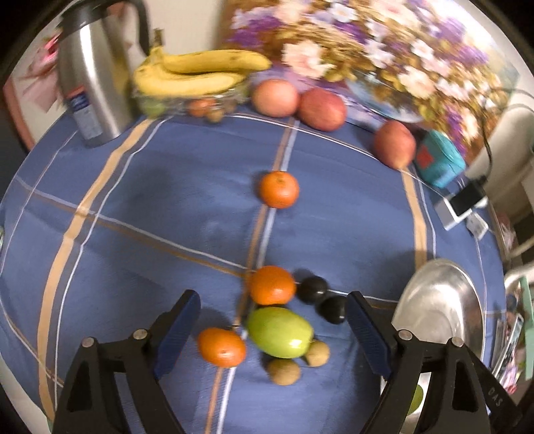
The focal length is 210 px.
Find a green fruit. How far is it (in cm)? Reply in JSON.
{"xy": [280, 333], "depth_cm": 13.2}
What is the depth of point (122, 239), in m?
0.171
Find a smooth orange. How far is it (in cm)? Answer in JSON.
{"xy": [273, 285], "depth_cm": 15.0}
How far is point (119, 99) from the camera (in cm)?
19.5
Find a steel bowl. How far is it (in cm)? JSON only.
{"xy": [438, 306], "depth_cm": 19.2}
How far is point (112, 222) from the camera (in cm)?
17.6
